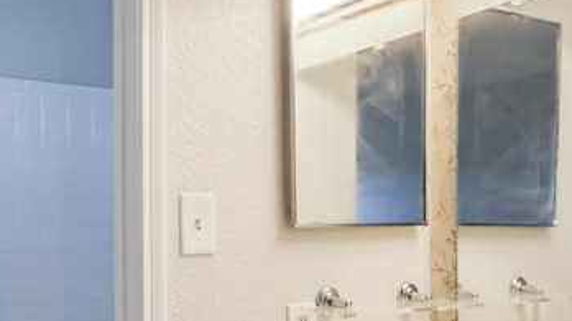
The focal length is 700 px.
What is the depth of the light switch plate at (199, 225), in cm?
143.1
